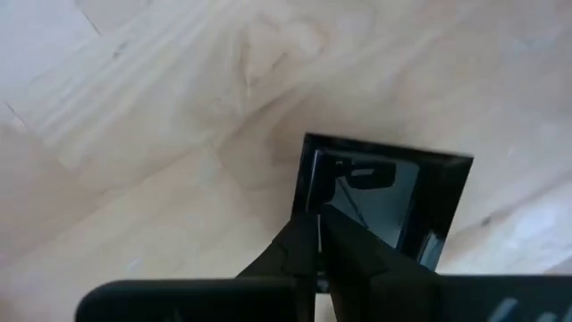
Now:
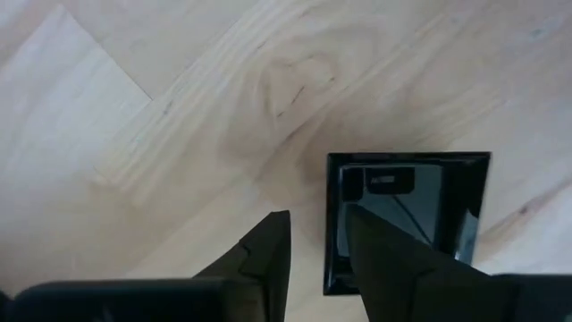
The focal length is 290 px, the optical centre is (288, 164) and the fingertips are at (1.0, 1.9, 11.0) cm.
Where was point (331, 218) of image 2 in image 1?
[295, 205]
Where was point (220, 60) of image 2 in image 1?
[193, 2]
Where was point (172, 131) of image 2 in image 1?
[121, 79]
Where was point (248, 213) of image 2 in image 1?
[202, 189]
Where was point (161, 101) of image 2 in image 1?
[112, 39]
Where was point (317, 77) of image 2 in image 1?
[304, 45]
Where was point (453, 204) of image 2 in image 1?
[425, 205]
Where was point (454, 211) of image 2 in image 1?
[423, 216]
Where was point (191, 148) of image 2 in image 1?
[143, 104]
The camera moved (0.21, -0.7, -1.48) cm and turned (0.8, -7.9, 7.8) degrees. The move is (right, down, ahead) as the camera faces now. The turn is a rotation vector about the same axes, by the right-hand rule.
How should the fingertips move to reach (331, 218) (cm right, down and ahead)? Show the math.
Match in image 1: (295, 205)
Lens distortion: small
Without the rotation = (295, 205) rotated by (-0.8, 7.9, -7.8) degrees = (341, 206)
Disparity in y = 206 - 218 = -12 px
Pixels from centre = 206 - 164 = 42 px
Depth = (focal length * move down - pixels from centre * move ahead) / disparity = (290 * (-0.7) - 42 * (-1.48)) / (-12) = (-203 - (-62.16)) / (-12) = -140.84 / (-12) = 11.7 cm
Right of the camera = (x - centre x) * depth / focal length = (331 - 288) * 11.7 / 290 = 1.7 cm
Down from the camera = (y - centre y) * depth / focal length = (218 - 164) * 11.7 / 290 = 2.2 cm
Offset = (right, down, depth) - fingertips = (1.7, 2.2, 11.7) - (1.0, 1.9, 11.0) = (0.7, 0.3, 0.7) cm
Is that point where the fingertips would close? maybe
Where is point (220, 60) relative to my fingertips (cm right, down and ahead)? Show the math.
Match in image 1: (193, 2)
Lens distortion: small
Without the rotation = (193, 2) rotated by (-0.8, 7.9, -7.8) degrees = (216, 24)
Disparity in y = 24 - 60 = -36 px
Pixels from centre = 24 - 164 = -140 px
Depth = (focal length * move down - pixels from centre * move ahead) / disparity = (290 * (-0.7) - (-140) * (-1.48)) / (-36) = (-203 - 207.2) / (-36) = -410.2 / (-36) = 11.4 cm
Right of the camera = (x - centre x) * depth / focal length = (220 - 288) * 11.4 / 290 = -2.7 cm
Down from the camera = (y - centre y) * depth / focal length = (60 - 164) * 11.4 / 290 = -4.1 cm
Offset = (right, down, depth) - fingertips = (-2.7, -4.1, 11.4) - (1.0, 1.9, 11.0) = (-3.7, -6.0, 0.4) cm
Is that point where the fingertips would close? no
